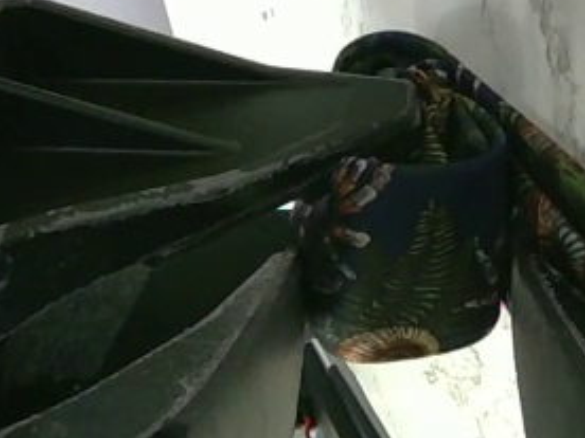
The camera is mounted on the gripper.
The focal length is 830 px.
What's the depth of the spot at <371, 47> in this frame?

The camera is 17.2 centimetres from the spot at <371, 47>.

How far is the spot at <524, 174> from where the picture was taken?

I'd say 14.1 centimetres.

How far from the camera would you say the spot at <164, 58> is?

Maybe 16.1 centimetres.

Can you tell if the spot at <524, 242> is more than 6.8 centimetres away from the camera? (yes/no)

yes

